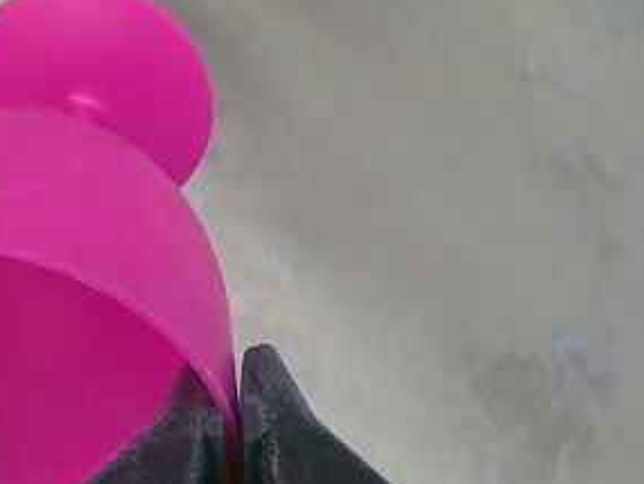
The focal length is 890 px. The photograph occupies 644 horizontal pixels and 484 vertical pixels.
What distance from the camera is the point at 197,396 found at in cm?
11.2

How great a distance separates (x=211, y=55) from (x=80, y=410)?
0.354 meters

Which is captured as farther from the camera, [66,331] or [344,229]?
[344,229]

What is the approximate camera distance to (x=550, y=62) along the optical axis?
1.855ft

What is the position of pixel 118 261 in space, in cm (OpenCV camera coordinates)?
(-2.7, 0.3, 11.4)

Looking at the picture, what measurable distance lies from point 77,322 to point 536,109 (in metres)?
0.430

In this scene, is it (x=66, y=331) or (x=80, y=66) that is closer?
(x=66, y=331)

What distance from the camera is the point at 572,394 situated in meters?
0.539

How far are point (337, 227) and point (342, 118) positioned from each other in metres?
0.064

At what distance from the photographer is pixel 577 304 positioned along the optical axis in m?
0.548

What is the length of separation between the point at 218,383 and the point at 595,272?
475 mm

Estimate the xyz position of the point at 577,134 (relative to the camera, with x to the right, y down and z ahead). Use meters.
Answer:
(0.156, -0.066, 0.564)

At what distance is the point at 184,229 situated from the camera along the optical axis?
5.46 inches

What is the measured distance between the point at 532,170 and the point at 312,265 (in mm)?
152

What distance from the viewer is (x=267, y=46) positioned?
1.677 ft

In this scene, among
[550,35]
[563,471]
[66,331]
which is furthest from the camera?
[550,35]

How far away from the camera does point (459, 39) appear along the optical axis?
21.61 inches

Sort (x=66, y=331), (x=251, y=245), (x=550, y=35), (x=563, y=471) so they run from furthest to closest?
(x=550, y=35)
(x=563, y=471)
(x=251, y=245)
(x=66, y=331)

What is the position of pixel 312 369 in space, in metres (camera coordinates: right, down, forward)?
(-0.006, 0.071, 0.492)

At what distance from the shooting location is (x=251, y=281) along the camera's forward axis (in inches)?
19.28

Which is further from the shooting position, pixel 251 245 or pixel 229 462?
pixel 251 245

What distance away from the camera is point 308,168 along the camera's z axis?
0.508m

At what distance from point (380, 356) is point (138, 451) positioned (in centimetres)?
41.7
